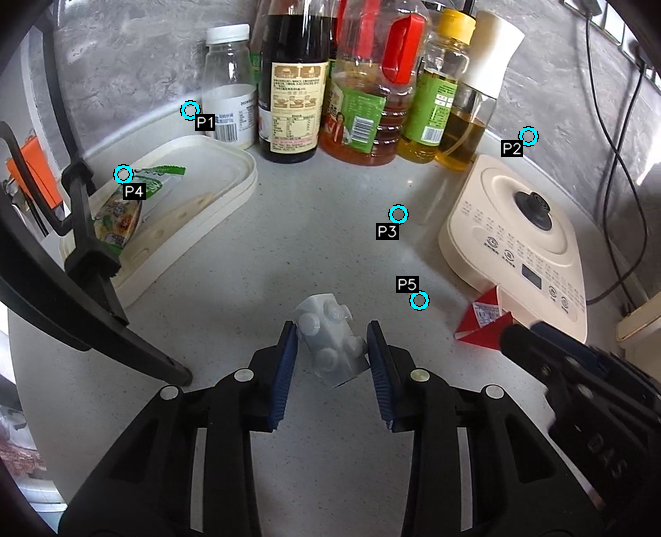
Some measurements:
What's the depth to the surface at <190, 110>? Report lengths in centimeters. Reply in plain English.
It's 19.7cm away.
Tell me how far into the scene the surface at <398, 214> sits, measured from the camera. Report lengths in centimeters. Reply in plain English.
Approximately 20.3cm.
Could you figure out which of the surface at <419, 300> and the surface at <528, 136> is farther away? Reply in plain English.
Looks like the surface at <528, 136>.
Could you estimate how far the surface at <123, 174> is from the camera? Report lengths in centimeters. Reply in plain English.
The camera is 16.8cm from the surface at <123, 174>.
